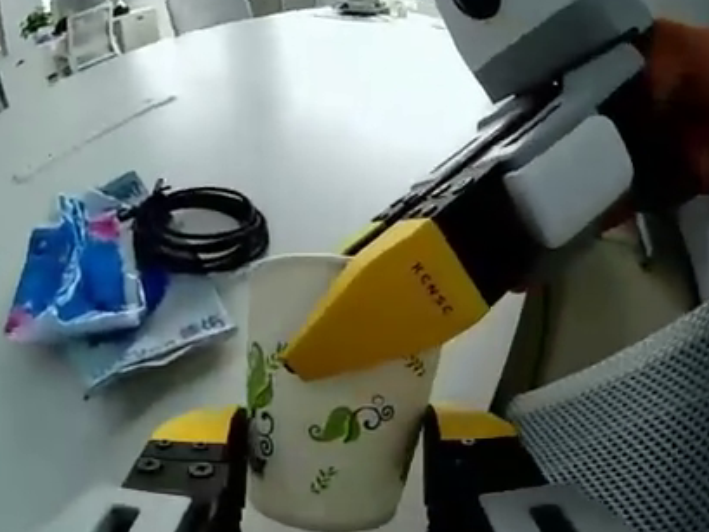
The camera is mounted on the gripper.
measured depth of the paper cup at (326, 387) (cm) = 9
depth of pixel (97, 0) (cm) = 282
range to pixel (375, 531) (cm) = 14
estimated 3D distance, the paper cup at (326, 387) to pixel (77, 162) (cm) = 47
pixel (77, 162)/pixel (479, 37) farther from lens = pixel (77, 162)
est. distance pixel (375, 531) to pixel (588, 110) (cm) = 19
